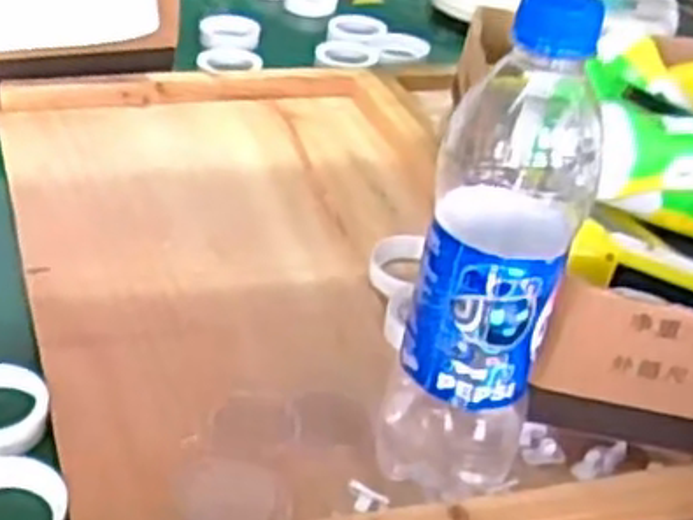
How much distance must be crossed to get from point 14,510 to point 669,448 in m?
0.311

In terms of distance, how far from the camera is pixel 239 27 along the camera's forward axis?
0.956 meters

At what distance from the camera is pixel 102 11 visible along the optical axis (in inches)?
30.93

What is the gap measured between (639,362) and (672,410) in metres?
0.031

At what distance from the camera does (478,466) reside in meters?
0.499

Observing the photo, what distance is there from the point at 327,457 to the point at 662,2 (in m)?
0.754

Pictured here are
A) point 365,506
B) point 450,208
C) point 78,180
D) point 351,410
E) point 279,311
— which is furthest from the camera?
point 78,180

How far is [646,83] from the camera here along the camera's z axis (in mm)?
713

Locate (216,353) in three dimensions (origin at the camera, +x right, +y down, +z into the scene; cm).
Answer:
(-7.0, 5.1, 56.7)

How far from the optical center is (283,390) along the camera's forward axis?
0.552 m

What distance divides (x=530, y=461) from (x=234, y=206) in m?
0.278

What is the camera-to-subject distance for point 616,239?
1.926 feet

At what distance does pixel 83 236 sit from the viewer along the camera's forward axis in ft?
2.109

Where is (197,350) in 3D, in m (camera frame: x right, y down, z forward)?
(-0.081, 0.049, 0.569)

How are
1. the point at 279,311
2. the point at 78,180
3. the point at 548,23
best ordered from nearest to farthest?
the point at 548,23 → the point at 279,311 → the point at 78,180

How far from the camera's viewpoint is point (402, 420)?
521mm

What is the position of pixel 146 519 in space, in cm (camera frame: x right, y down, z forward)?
(-8.9, 11.5, 46.4)

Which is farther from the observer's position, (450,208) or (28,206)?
(28,206)

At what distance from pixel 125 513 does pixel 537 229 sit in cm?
21.7

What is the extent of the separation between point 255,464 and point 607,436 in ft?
0.560

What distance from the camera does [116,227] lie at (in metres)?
0.659

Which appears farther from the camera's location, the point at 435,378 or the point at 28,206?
the point at 28,206

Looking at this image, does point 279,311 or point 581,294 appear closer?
point 581,294
